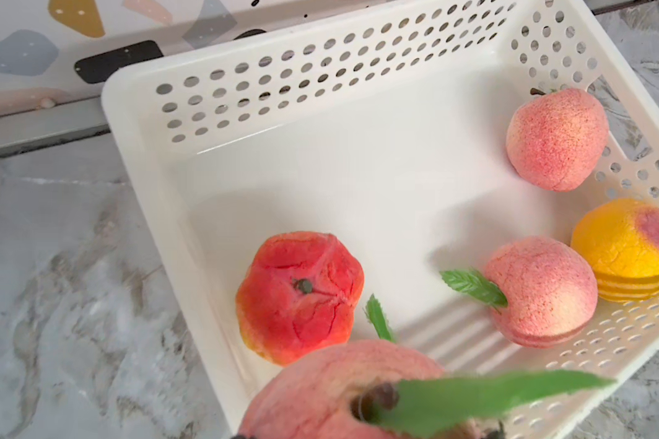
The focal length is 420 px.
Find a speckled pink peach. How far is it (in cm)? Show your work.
Pixel: (558, 126)
Edges: (511, 121), (601, 152)
Apparent span = √((601 − 511)² + (152 − 121)²) = 95 px
True span ≈ 6.9 cm
Depth = focal length × true span / apparent span = 420 × 6.9 / 95 = 30.5 cm
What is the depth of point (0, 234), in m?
0.244
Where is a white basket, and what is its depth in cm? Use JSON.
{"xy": [336, 124], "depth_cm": 32.1}
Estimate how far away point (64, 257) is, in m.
0.248
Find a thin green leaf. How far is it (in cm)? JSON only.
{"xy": [435, 405], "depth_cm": 8.7}
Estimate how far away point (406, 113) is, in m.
0.342
